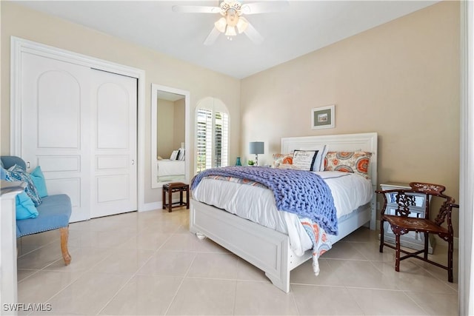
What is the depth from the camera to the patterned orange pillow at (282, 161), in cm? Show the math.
Edge pixels: (272, 160), (292, 160)
True span across the view ≈ 32.8 cm
Span in the image = 292 - 272 = 20 px
Focal length ≈ 190 px
Depth = focal length × true span / span in the image = 190 × 32.8 / 20 = 311.6 cm
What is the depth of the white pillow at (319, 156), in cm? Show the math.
Edge pixels: (324, 145), (317, 171)
True span across the view ≈ 38.9 cm
Span in the image = √((324 - 317)² + (171 - 145)²) = 27 px
Depth = focal length × true span / span in the image = 190 × 38.9 / 27 = 273.7 cm
